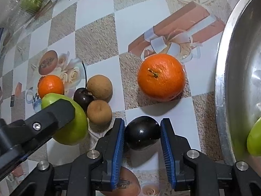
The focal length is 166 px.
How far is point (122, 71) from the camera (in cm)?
17.5
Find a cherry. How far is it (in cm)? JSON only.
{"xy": [82, 98], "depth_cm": 16.4}
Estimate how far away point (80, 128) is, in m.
0.13
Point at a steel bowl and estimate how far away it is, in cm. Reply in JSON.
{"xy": [222, 67], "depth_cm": 10.7}
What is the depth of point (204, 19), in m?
0.15
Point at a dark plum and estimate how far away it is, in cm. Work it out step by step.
Pixel: (142, 133)
Edge pixels: (134, 119), (149, 146)
Apparent size = sqrt((149 - 134)**2 + (146 - 119)**2) = 31 px
Actual size ~ 2.3 cm
Distance = focal length * actual size / apparent size = 166 * 2.3 / 31 = 12.3 cm
